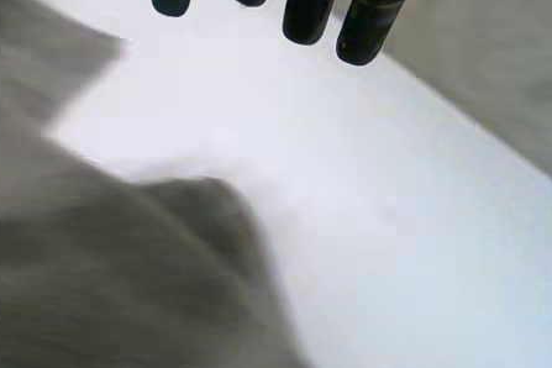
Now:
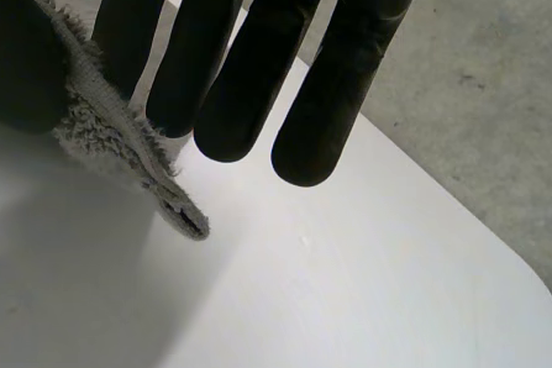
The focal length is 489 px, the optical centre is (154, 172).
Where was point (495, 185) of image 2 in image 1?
out of view
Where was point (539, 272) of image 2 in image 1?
out of view
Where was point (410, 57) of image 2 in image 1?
out of view
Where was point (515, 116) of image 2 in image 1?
out of view
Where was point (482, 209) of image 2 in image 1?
out of view
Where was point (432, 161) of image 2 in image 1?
out of view
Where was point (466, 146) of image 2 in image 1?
out of view
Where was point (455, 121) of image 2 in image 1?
out of view
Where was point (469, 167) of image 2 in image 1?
out of view
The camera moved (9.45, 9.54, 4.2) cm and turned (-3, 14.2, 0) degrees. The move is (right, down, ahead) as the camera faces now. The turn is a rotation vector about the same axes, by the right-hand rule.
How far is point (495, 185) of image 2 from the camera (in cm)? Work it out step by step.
Same point in image 1: out of view, so can't triangulate
Estimated depth ≈ 57.4 cm
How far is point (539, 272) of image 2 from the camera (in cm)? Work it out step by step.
Same point in image 1: out of view, so can't triangulate
Estimated depth ≈ 57.9 cm
